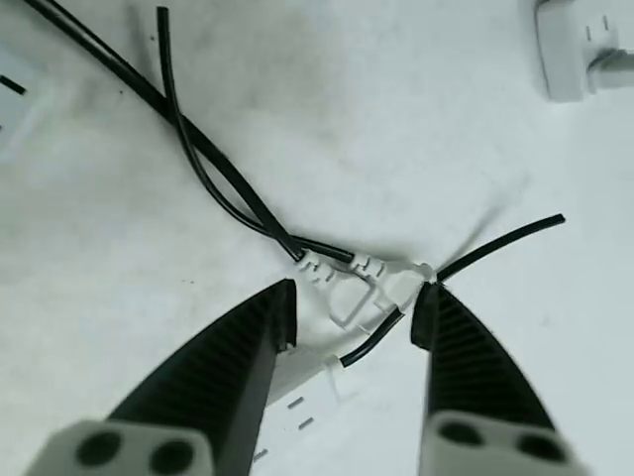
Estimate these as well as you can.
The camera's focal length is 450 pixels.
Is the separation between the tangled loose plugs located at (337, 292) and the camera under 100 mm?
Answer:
No.
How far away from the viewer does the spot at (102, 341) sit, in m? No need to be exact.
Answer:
Roughly 0.16 m.
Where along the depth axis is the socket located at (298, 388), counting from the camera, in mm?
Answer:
Roughly 178 mm.
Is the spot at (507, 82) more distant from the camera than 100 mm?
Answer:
Yes.
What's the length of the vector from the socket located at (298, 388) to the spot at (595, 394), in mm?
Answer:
Roughly 244 mm.
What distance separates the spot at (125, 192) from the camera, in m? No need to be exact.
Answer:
Roughly 0.15 m.
